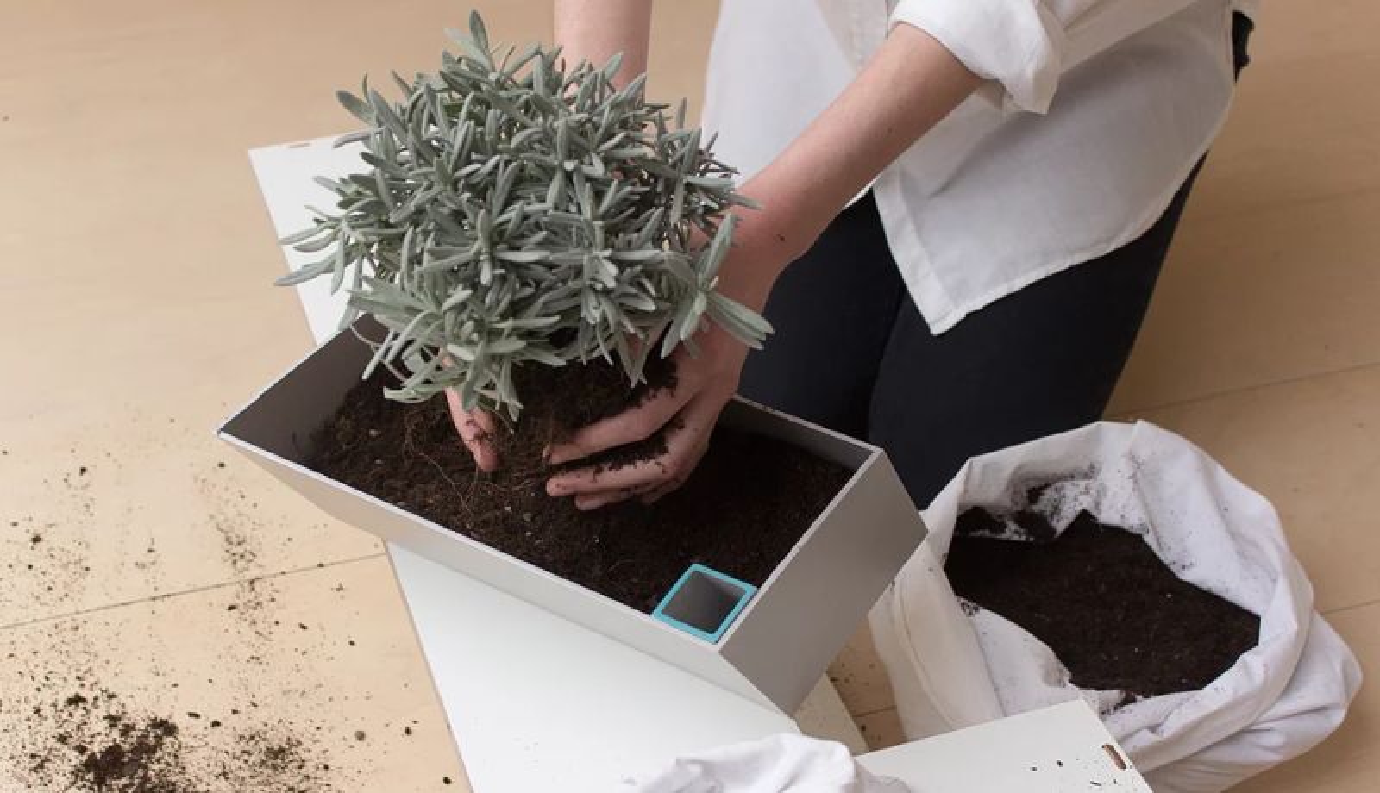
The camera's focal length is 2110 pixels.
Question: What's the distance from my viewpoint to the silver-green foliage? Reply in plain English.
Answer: Close to 4.1 feet.

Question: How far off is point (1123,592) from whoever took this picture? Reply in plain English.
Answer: Depth: 5.9 feet.

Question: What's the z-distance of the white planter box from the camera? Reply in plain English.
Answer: I'd estimate 4.2 feet.

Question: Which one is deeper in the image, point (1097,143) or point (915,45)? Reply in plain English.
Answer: It's point (1097,143).

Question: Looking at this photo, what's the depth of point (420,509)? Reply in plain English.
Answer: That's 4.6 feet.

